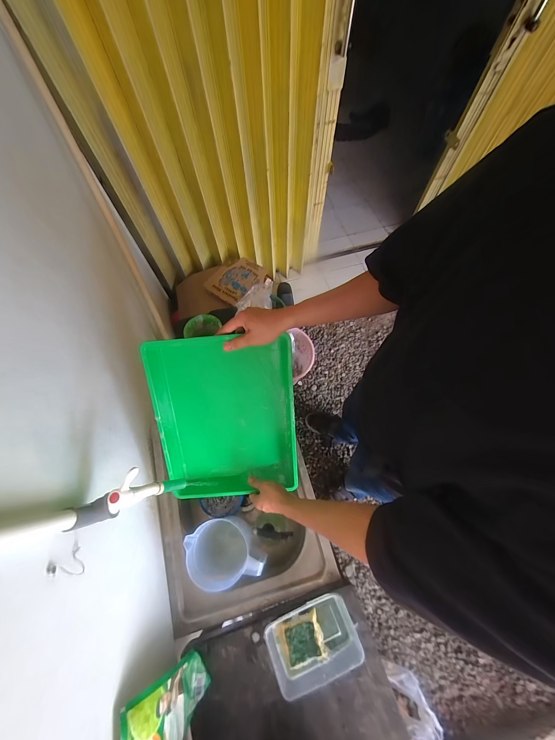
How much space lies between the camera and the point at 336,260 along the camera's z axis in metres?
1.788

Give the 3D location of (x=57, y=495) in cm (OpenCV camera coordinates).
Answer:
(-32.3, 18.4, 38.7)

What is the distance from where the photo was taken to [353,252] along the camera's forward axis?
1.838 metres

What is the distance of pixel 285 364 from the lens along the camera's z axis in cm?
60.4

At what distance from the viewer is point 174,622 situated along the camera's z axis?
1.982ft

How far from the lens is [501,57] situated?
0.998 meters

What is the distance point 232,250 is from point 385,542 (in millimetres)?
1612

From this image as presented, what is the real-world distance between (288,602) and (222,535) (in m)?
0.231

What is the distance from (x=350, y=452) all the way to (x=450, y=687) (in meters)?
0.906

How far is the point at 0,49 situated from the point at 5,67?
3.9 cm

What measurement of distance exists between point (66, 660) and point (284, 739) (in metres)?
0.459

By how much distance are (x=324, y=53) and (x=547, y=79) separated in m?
1.043

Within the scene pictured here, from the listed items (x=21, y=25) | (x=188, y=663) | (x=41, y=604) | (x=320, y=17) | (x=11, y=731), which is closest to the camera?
(x=11, y=731)

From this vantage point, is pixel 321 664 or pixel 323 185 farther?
pixel 323 185

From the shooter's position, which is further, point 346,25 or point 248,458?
point 346,25

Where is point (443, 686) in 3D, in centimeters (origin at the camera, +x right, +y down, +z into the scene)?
(63.3, 120.9, 100.7)

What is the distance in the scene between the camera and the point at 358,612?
0.570m

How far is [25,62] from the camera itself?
0.716 m

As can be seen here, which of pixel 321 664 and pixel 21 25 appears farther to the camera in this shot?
pixel 21 25

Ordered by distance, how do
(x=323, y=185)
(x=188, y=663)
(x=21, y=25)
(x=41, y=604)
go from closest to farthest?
(x=41, y=604), (x=188, y=663), (x=21, y=25), (x=323, y=185)

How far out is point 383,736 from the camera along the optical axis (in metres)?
0.497

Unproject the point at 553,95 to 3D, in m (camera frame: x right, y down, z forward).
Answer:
(1.212, -1.203, 1.156)

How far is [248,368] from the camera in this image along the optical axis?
61.3cm
